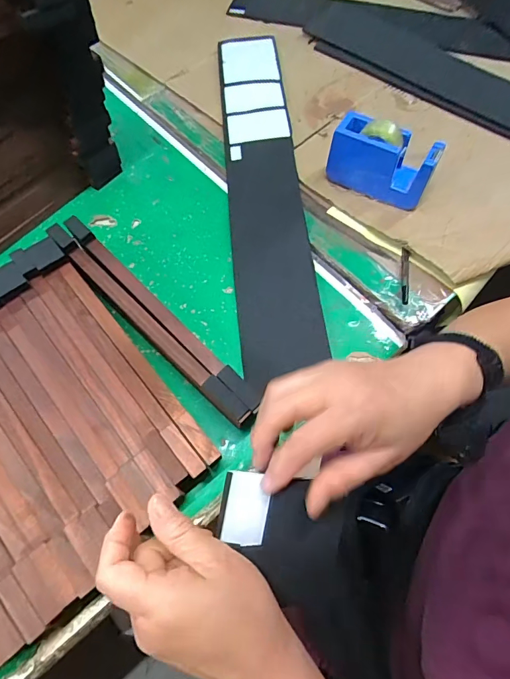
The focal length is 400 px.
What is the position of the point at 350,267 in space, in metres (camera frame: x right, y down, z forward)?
(0.121, -0.091, 0.504)

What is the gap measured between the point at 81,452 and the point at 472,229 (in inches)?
20.81

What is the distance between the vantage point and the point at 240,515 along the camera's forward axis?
0.279m

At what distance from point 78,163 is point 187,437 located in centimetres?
41.4

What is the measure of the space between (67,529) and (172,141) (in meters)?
0.543

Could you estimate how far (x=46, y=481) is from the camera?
1.171 ft

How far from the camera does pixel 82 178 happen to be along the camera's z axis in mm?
565

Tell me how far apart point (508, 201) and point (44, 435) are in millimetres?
632

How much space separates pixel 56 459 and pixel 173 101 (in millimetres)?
568

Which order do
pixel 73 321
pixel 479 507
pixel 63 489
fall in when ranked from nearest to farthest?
1. pixel 479 507
2. pixel 63 489
3. pixel 73 321

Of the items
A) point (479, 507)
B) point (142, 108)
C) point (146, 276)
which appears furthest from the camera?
point (142, 108)

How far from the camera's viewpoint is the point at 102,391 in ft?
1.276

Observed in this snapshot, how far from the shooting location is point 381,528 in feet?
1.216

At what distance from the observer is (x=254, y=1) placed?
0.743 m

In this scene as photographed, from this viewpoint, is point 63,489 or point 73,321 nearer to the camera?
point 63,489

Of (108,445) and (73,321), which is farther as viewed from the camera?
(73,321)

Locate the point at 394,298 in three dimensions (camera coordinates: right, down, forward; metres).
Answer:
(0.168, -0.050, 0.482)

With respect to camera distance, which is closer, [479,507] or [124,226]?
[479,507]

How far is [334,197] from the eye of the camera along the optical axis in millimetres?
548

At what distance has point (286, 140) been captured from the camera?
581mm

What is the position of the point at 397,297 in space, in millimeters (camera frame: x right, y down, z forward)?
(171, -51, 482)

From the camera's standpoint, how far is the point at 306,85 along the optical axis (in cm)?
75.0

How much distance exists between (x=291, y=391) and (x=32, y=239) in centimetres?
46.1
